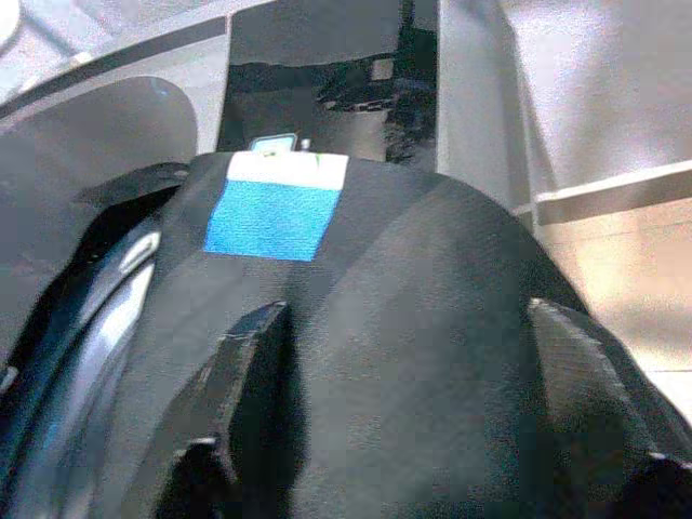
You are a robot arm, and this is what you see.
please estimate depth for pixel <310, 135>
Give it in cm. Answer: 16.2 centimetres
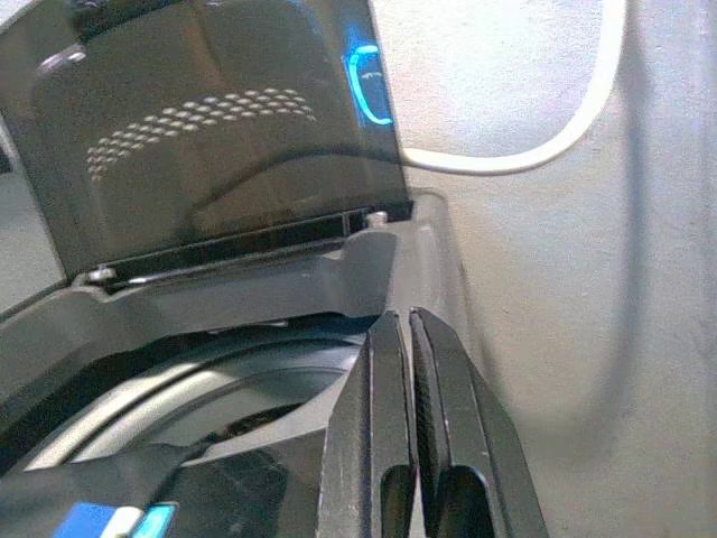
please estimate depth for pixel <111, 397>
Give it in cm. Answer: 52.0 centimetres
